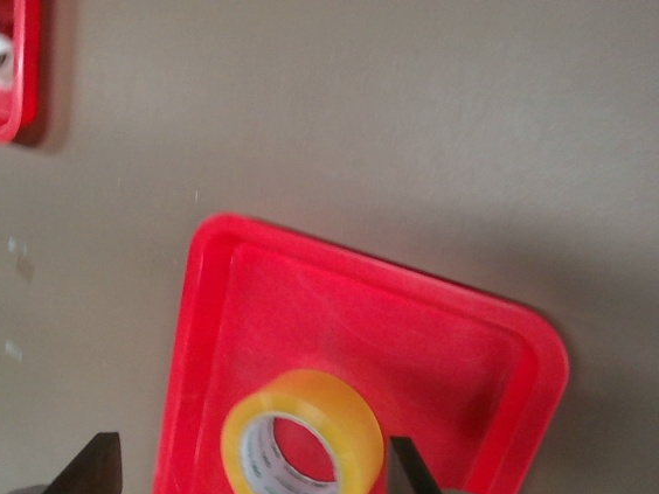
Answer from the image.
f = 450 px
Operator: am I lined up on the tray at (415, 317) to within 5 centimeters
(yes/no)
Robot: No
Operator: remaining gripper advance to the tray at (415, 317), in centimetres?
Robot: 14.2
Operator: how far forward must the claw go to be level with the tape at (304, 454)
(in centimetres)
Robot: 19.2
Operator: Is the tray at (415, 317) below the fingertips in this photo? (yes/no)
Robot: No
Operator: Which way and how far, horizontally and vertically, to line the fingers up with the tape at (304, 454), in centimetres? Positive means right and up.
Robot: (2.6, -10.4)
